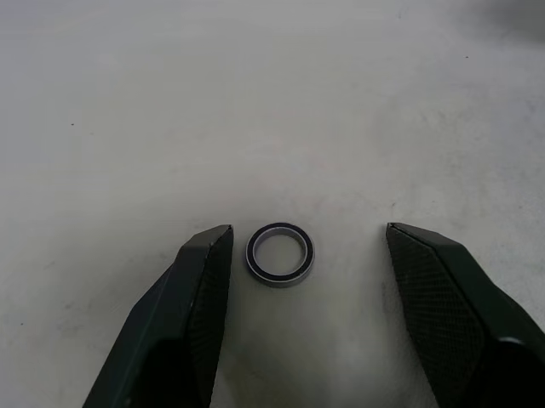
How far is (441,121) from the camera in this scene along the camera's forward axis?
133 millimetres

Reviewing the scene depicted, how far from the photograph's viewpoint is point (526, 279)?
9.7cm

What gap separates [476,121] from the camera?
0.132 m

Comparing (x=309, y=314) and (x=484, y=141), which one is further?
(x=484, y=141)

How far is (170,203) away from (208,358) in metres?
0.061

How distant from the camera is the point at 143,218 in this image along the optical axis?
11.3 centimetres

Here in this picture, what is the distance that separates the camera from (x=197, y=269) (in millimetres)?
70

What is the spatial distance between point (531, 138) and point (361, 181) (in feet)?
0.229

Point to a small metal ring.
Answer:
(279, 253)

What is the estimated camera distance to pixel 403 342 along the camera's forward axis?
0.089 metres

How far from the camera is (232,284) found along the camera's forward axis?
0.319ft

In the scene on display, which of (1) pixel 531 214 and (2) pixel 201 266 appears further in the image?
(1) pixel 531 214

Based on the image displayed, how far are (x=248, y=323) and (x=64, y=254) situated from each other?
0.064 meters

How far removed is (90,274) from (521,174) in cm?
14.9

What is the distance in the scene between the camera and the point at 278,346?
3.38 inches

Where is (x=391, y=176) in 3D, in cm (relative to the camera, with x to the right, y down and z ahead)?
(4.2, -1.0, 11.9)

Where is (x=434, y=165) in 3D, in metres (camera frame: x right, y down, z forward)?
(0.059, -0.015, 0.121)
